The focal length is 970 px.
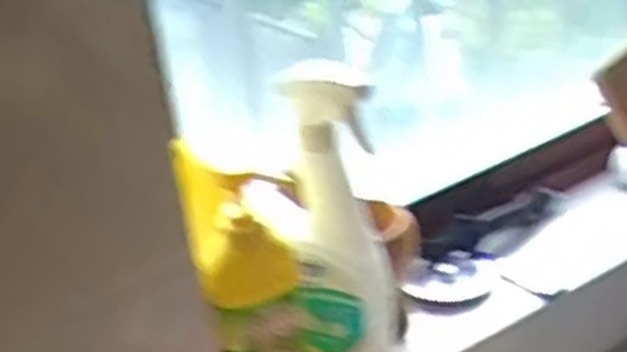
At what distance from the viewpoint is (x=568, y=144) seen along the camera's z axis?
1.027 metres

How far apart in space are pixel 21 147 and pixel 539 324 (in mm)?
495

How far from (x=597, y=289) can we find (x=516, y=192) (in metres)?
0.137

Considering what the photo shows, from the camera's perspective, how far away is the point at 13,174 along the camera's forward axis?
0.879 m

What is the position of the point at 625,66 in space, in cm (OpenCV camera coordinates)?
(30.6, -10.7, 94.6)

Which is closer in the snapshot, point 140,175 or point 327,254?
point 327,254

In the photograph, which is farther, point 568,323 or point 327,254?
point 568,323

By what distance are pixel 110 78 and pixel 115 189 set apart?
104 mm

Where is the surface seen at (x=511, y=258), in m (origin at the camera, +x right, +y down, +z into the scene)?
(0.193, 0.081, 0.936)

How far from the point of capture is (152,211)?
855mm

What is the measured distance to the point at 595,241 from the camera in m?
0.974

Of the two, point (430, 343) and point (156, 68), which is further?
point (430, 343)

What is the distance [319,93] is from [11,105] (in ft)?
1.067

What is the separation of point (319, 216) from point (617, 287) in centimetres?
35.3

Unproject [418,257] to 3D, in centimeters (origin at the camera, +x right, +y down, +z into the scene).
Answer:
(10.3, 8.0, 94.0)

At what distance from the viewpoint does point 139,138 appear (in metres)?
0.827

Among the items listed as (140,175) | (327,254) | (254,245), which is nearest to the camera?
(254,245)

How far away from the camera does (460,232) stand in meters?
0.962

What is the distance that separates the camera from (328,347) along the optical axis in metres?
0.793

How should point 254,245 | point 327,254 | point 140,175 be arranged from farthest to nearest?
point 140,175, point 327,254, point 254,245

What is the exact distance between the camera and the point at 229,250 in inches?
26.27

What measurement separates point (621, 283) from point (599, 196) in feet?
0.438

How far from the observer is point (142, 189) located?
0.853 metres
